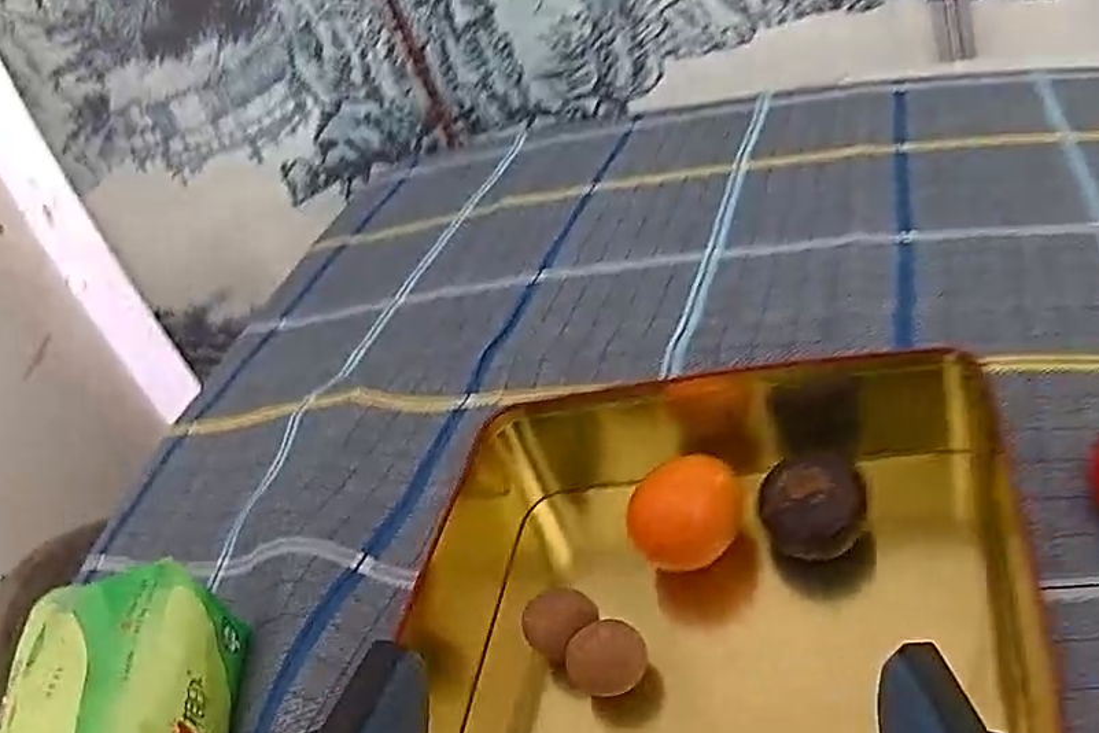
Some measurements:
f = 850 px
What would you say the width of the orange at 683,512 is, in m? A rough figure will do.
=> Roughly 0.04 m.
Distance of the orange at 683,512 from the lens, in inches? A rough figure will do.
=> Roughly 11 in.
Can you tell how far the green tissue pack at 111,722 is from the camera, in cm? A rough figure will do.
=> Roughly 23 cm.
